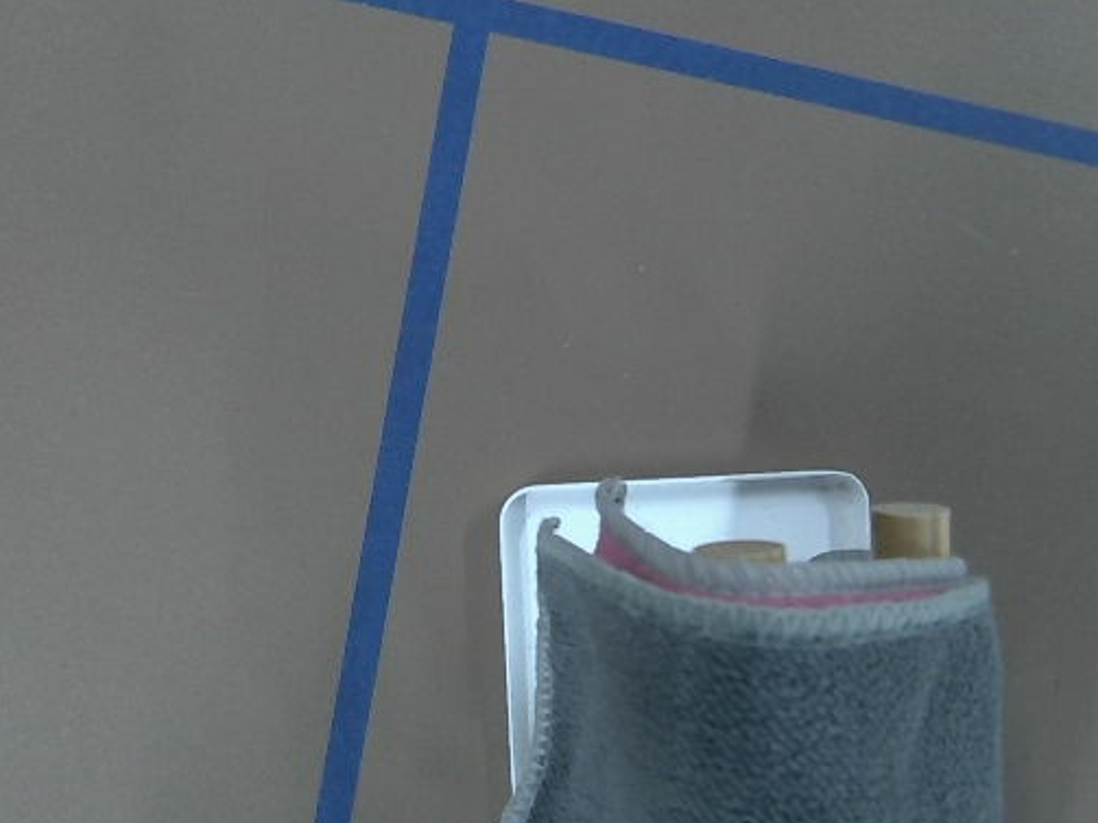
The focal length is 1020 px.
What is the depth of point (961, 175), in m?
0.295
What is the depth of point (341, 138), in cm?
27.8
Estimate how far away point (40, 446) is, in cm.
27.5
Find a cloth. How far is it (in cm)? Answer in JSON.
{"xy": [767, 780], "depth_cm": 15.8}
